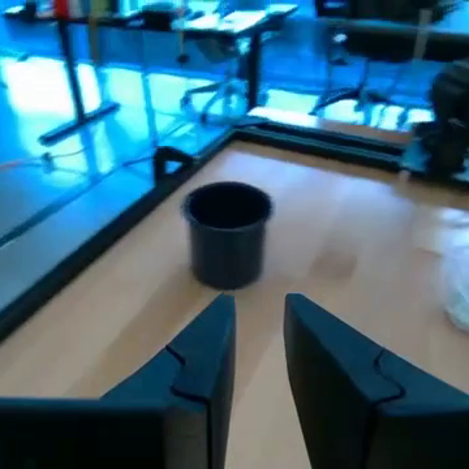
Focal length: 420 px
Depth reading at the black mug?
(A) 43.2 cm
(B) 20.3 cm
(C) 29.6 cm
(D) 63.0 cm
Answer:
(A)
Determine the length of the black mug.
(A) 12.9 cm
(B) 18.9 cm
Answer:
(A)
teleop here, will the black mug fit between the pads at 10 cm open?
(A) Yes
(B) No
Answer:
(A)
